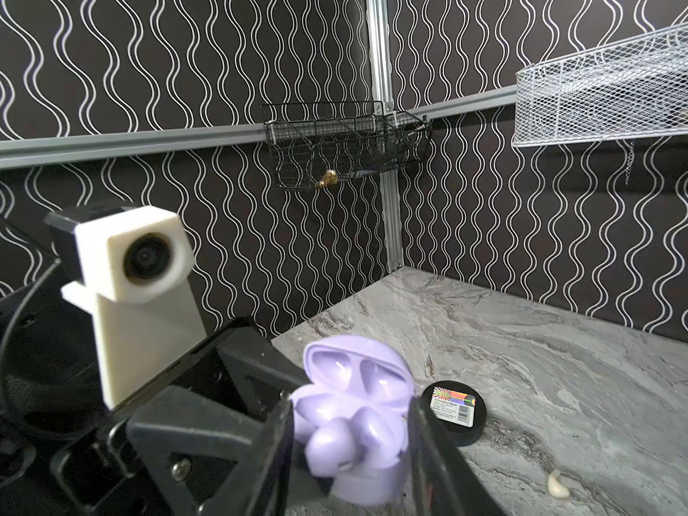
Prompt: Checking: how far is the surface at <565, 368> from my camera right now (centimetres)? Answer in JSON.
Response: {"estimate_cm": 43.4}

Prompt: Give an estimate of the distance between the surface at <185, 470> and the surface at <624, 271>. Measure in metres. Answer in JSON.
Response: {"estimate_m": 0.695}

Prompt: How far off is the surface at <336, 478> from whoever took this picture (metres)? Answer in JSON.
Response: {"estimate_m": 0.093}

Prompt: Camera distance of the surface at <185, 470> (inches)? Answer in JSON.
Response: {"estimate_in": 4.8}

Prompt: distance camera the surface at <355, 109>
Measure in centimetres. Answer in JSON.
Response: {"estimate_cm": 74.1}

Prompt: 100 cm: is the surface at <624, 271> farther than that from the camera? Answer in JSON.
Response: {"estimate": false}

